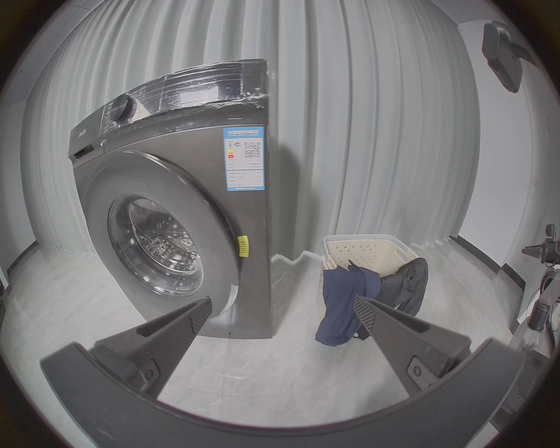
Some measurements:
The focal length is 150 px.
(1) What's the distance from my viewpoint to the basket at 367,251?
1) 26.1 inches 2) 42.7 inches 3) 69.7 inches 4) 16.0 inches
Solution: 1) 26.1 inches
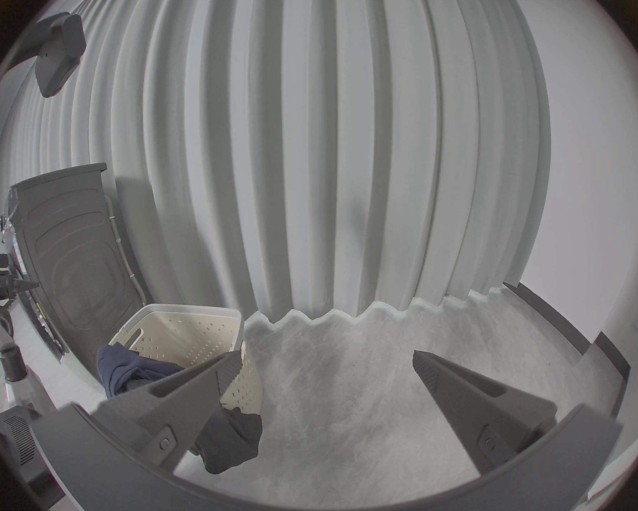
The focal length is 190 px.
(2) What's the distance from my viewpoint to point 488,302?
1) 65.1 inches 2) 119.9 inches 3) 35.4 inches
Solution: 3) 35.4 inches
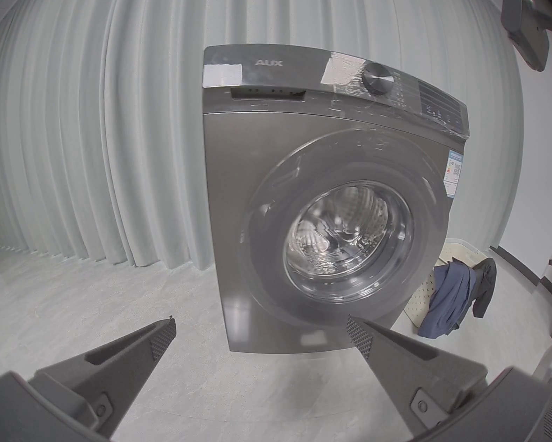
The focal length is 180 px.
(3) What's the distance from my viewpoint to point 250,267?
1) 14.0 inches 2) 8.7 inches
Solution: 1) 14.0 inches
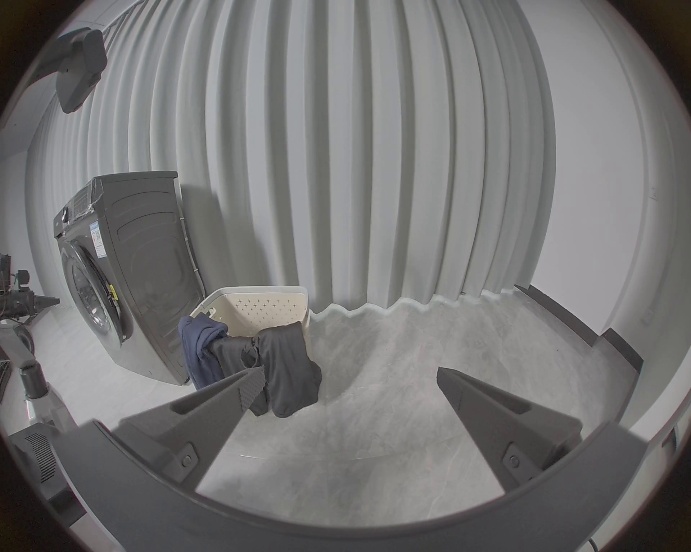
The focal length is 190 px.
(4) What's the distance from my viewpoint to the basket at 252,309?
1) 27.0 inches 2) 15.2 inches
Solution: 1) 27.0 inches
